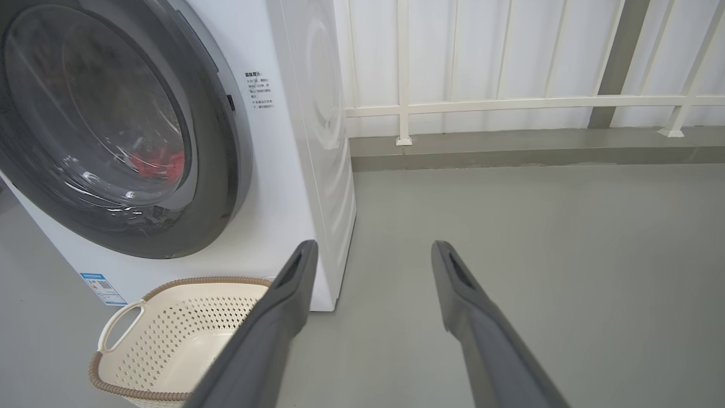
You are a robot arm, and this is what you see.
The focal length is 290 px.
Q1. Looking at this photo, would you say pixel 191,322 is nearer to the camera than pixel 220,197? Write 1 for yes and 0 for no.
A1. 0

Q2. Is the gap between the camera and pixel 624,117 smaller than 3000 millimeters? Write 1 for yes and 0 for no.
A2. 1

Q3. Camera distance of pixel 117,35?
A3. Approximately 355 millimeters

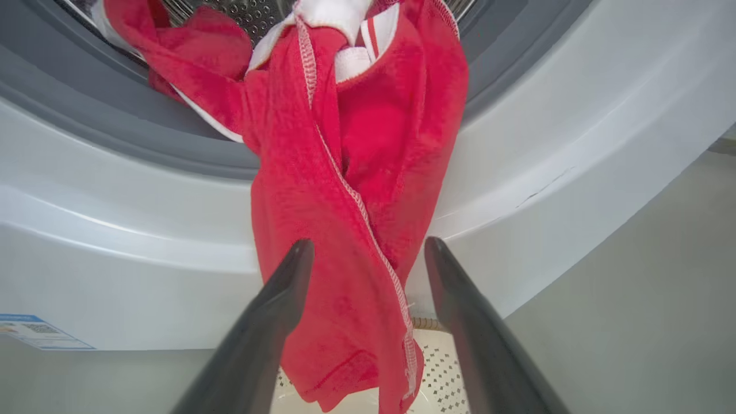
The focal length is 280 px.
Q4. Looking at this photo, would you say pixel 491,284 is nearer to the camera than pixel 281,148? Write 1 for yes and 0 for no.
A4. 0

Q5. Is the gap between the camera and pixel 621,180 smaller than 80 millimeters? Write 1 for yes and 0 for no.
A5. 0

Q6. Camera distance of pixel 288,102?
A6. Approximately 122 millimeters

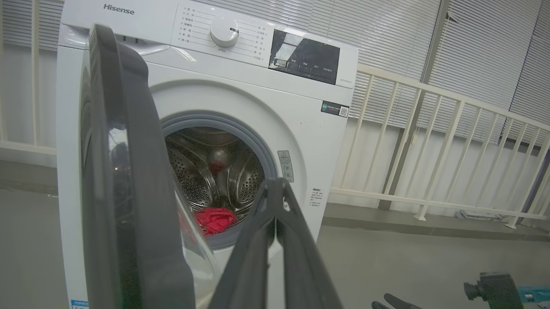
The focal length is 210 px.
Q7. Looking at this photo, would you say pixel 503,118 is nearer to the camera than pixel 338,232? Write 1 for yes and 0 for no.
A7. 0

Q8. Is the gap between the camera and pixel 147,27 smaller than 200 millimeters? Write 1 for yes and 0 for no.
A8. 0

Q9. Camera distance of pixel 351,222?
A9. Approximately 1354 millimeters

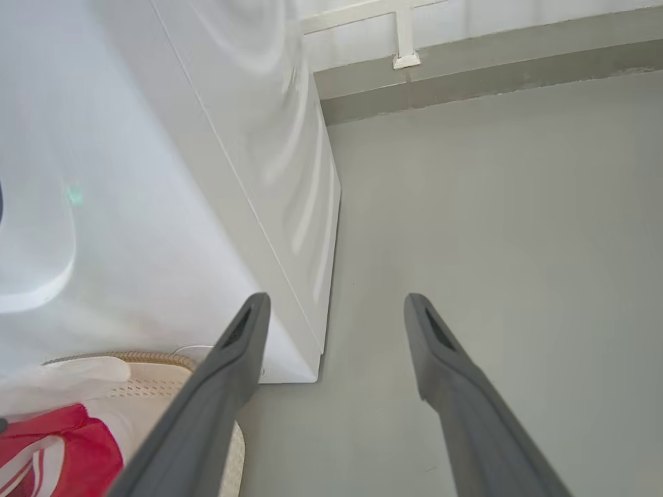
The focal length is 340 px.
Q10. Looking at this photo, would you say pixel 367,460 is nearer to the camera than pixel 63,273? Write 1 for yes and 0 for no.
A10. 0

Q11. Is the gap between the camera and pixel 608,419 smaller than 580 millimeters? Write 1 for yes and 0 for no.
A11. 1

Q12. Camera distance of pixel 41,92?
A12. Approximately 164 millimeters

